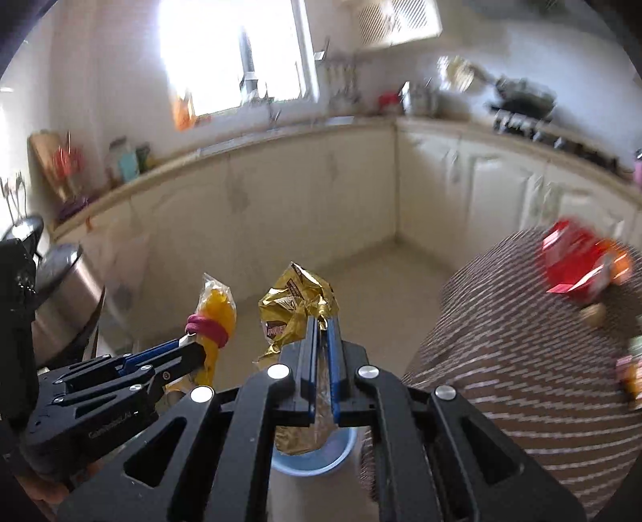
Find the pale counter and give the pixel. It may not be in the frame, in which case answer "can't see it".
(257, 139)
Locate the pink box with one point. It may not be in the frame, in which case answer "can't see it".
can't see it
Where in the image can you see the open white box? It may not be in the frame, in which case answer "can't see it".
can't see it
